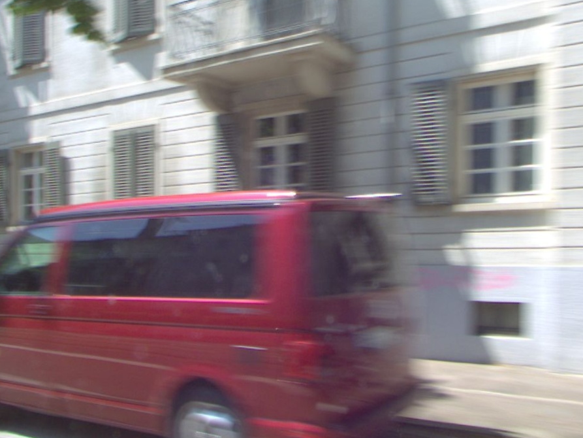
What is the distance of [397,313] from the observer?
4695 millimetres

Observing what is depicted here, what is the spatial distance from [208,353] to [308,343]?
71 cm

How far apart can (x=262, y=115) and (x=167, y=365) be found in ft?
23.2

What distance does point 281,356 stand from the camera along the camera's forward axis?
3.99 meters

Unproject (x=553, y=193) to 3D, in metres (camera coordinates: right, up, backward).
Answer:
(3.37, 0.32, -8.19)

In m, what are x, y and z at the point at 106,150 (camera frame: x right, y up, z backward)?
(-3.68, 1.29, -12.96)

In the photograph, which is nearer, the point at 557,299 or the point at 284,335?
the point at 284,335

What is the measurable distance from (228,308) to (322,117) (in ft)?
20.4

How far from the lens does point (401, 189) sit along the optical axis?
30.8ft

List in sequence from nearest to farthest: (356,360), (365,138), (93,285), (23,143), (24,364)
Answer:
(356,360) < (93,285) < (24,364) < (365,138) < (23,143)

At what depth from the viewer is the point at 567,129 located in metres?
7.88

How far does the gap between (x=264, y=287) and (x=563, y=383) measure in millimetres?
4869

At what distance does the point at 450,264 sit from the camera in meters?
8.90

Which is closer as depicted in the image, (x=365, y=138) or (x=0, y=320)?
(x=0, y=320)

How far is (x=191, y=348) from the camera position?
4.40 metres

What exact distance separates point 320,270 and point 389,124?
5663 millimetres

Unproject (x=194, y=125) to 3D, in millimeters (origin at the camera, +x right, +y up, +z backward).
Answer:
(-1740, 1606, -11693)

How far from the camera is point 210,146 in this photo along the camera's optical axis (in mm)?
11445

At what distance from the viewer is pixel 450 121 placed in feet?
29.2

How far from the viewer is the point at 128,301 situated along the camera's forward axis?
4.83 meters

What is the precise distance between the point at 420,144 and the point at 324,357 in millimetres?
5682

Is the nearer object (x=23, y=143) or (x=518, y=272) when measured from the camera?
(x=518, y=272)

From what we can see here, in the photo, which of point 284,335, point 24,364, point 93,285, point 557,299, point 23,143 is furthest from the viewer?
point 23,143
